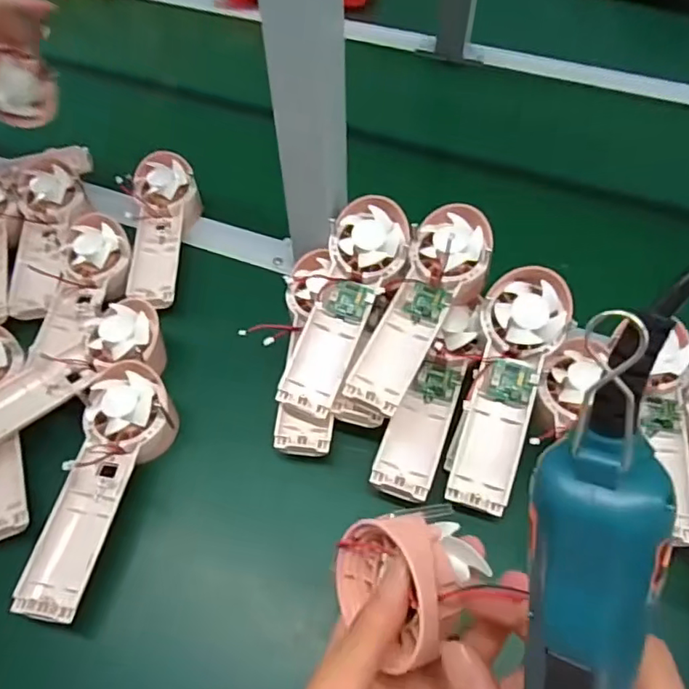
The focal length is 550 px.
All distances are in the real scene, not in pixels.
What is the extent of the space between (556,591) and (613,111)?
2.814 feet

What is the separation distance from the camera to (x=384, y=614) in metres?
0.234

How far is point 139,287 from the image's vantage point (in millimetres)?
501

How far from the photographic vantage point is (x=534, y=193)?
3.043 ft

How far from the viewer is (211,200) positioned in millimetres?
1217

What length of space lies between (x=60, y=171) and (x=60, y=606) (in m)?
0.408

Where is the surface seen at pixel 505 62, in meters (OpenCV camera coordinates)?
(0.225, -0.395, 0.771)

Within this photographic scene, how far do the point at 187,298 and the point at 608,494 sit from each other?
43.3 cm

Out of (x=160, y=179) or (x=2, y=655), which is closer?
(x=2, y=655)

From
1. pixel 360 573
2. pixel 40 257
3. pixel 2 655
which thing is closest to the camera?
pixel 360 573

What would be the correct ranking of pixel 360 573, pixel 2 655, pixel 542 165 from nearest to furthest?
pixel 360 573 → pixel 2 655 → pixel 542 165

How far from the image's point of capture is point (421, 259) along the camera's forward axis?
1.451 ft

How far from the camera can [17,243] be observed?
53.3 cm

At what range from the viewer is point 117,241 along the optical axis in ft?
1.654

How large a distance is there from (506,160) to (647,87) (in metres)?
0.211

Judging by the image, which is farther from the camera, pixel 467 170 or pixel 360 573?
pixel 467 170

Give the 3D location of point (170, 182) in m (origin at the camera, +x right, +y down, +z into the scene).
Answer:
(-0.175, -0.162, 0.553)

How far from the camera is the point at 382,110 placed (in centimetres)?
82.9

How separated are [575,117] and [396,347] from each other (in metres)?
0.628

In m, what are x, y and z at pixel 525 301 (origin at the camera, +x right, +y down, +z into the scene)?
(0.130, -0.031, 0.396)

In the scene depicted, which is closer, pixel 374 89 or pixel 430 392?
pixel 430 392

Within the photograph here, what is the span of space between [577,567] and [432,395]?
0.286m

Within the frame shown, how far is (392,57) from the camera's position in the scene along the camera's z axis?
0.779m
